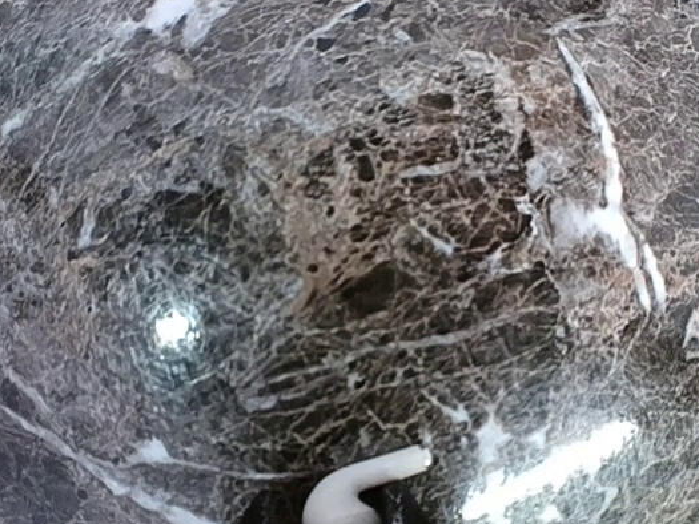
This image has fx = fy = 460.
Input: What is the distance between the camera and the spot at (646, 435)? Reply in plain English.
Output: The spot at (646, 435) sits about 0.096 metres away.
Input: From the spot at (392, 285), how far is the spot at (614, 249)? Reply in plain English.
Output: 0.055 metres or so.
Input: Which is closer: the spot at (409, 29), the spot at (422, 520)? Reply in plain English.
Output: Should be the spot at (422, 520).
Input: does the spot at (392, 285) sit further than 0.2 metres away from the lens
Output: No.
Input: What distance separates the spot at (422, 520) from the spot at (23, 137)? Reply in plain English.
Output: approx 0.129 metres
